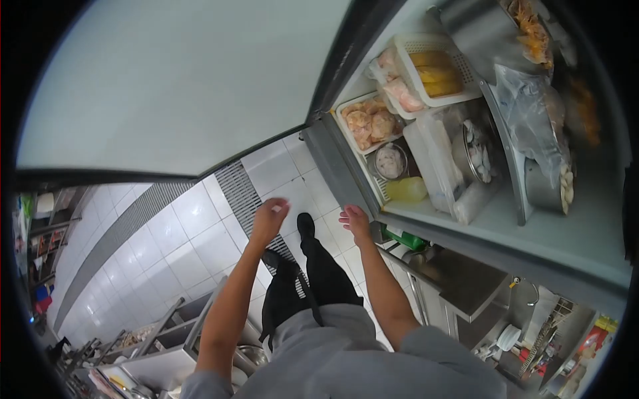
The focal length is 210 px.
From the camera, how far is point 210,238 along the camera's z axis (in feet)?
3.920

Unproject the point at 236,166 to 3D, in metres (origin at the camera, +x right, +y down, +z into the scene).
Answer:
(-0.575, -0.296, 1.200)

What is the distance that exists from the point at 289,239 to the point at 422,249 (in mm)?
790

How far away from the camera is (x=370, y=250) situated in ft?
1.747

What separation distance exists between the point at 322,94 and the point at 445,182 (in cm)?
36.5

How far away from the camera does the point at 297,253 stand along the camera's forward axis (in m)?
1.276

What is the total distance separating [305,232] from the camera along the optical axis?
1.259m

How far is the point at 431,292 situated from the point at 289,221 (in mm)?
951

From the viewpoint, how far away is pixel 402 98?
35.5cm

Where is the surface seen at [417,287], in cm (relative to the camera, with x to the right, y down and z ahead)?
(51.9, 42.2, 101.9)

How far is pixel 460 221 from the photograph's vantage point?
1.274 feet

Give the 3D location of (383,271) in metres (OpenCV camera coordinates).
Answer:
(0.143, 0.146, 0.486)

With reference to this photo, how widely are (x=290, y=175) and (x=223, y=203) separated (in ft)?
1.545

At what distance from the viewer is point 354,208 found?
2.154 ft

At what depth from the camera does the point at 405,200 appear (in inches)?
26.80

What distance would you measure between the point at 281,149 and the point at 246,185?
0.318 m

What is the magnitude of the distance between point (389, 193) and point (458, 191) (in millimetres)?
377

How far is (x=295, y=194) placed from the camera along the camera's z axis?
4.171 ft

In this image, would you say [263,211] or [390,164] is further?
[390,164]
